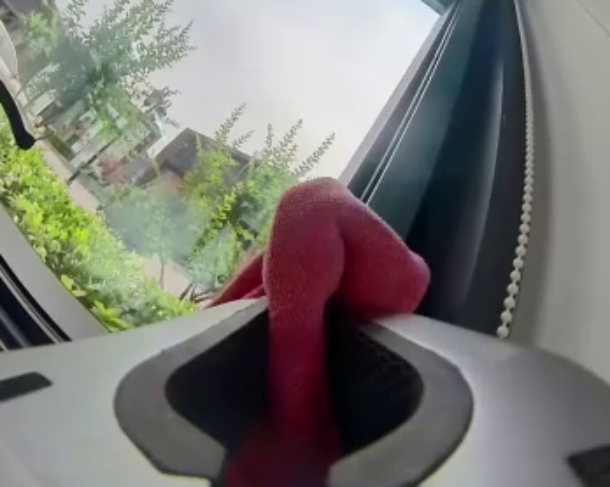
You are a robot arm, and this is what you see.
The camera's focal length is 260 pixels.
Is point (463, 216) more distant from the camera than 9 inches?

no

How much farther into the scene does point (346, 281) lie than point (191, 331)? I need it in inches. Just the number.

1.1

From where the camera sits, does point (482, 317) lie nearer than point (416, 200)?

yes

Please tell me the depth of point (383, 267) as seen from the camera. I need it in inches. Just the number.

4.2

